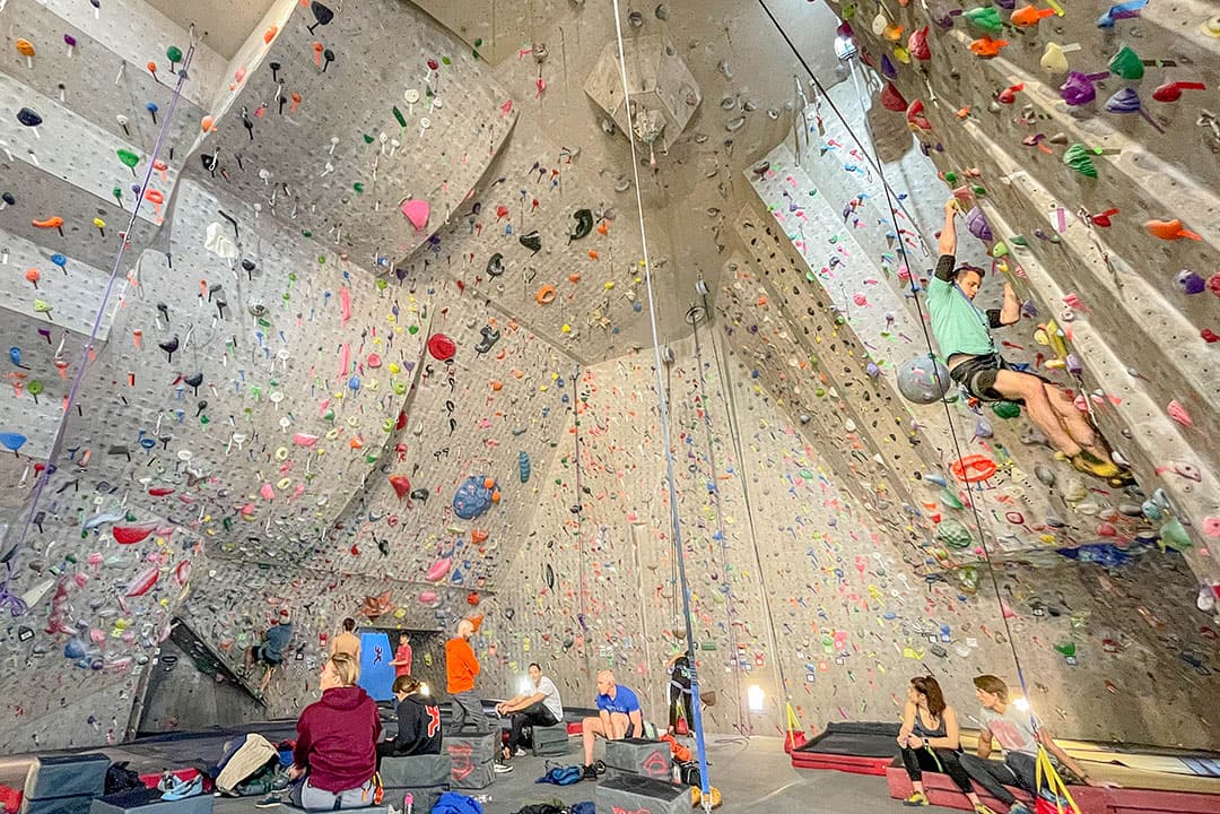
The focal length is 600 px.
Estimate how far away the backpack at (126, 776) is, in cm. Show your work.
Edge pixels: (104, 783), (144, 783)
True span ≈ 20.4 cm
Span in pixels = 144 - 104 = 40 px
Depth = focal length × true span / span in pixels = 600 × 20.4 / 40 = 306.0 cm
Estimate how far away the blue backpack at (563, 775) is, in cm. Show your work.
Edge pixels: (537, 779), (584, 777)
True span ≈ 29.0 cm
Span in pixels = √((584 - 537)² + (779 - 777)²) = 47 px
Depth = focal length × true span / span in pixels = 600 × 29.0 / 47 = 370.2 cm
